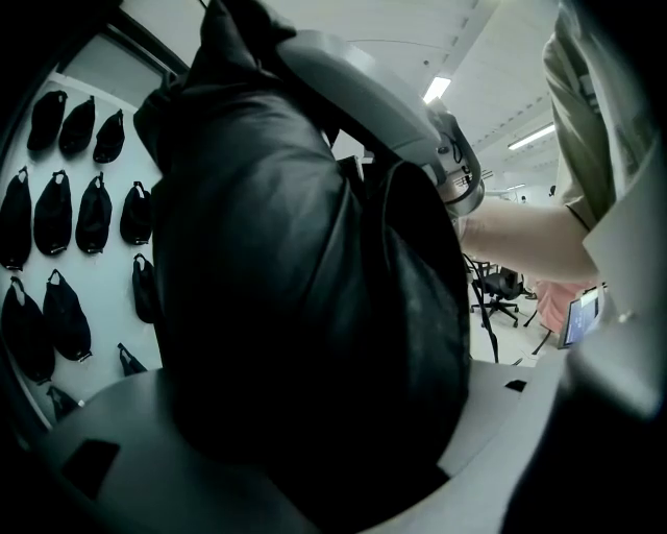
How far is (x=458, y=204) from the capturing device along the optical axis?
0.079 m

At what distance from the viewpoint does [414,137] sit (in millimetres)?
48

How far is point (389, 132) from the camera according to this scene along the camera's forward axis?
4.6 centimetres
